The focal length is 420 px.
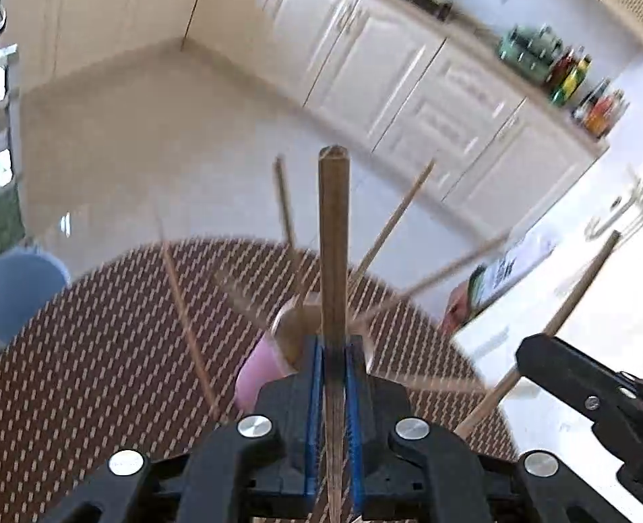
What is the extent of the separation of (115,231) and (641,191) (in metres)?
1.369

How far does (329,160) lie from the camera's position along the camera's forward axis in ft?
0.294

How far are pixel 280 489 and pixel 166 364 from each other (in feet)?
1.021

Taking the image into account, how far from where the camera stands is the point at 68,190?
3.862 feet

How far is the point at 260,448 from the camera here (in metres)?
0.076

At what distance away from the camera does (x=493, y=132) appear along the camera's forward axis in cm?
159.2

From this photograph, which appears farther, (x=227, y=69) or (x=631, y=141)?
(x=227, y=69)

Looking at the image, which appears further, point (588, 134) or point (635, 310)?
point (588, 134)

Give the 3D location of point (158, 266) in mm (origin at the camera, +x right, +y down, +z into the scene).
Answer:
(-167, 7, 404)

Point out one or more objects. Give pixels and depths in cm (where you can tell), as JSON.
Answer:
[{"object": "pink cup", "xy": [257, 374]}, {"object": "blue bin", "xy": [18, 287], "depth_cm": 77.9}, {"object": "brown dotted round table", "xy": [96, 368], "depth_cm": 31.4}, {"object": "wooden chopstick", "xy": [333, 246], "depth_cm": 10.1}]

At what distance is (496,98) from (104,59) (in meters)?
1.717

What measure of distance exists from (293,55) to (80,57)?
985 millimetres

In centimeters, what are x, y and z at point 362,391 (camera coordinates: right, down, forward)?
(1.0, 3.1, 9.5)

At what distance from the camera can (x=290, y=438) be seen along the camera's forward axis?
80 millimetres

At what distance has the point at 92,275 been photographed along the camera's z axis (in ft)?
1.189

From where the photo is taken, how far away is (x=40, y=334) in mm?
305

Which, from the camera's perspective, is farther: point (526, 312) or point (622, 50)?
point (622, 50)

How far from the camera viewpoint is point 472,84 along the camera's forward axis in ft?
4.962
